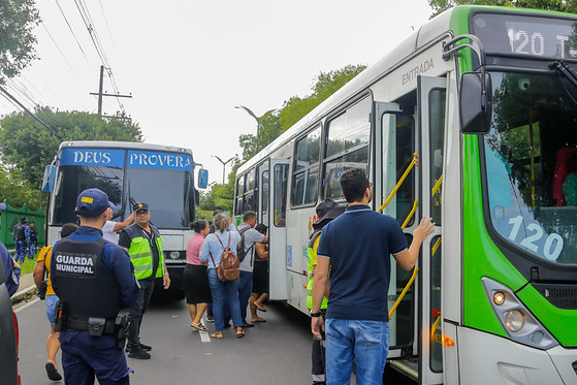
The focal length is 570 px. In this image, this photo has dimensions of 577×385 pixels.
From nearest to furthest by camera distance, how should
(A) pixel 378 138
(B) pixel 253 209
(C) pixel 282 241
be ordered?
(A) pixel 378 138 < (C) pixel 282 241 < (B) pixel 253 209

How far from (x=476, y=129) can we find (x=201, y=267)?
5840 mm

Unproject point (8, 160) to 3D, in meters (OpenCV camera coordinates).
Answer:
(-17.91, -2.01, 38.37)

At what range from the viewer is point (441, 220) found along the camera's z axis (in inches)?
165

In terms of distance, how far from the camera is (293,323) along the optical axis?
9.58 m

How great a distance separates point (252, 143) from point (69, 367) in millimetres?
57348

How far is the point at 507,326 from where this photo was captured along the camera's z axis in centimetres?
363

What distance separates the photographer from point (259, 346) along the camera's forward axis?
304 inches

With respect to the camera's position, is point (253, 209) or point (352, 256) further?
point (253, 209)

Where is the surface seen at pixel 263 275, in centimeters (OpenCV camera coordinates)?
(-42, 143, 991)

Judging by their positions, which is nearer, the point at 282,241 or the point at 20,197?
the point at 282,241

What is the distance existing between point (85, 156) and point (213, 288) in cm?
426

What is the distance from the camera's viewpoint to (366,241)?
3.81 m

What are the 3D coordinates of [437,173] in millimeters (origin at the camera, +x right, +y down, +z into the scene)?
(1139, -142, 4344)

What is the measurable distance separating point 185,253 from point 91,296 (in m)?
7.22

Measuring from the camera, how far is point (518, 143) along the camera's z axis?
13.2ft

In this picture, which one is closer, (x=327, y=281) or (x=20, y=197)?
(x=327, y=281)

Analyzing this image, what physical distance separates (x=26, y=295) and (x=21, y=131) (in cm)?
2711

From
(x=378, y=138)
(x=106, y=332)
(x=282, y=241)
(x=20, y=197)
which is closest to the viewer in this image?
(x=106, y=332)

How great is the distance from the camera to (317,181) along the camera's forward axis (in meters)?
7.28

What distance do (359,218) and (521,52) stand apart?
1.67 metres

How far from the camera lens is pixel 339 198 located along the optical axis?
6.29 m

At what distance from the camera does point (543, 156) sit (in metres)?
4.08
